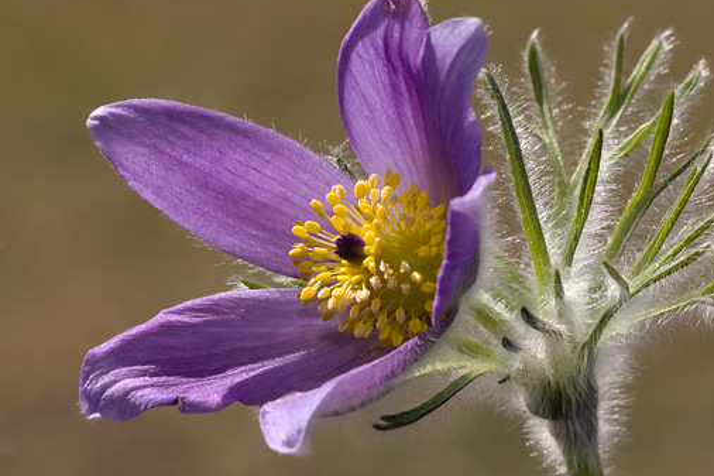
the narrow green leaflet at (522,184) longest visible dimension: 2.2 centimeters
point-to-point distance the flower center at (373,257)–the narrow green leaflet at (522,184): 2.1 centimeters
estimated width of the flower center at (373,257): 1.8 centimeters
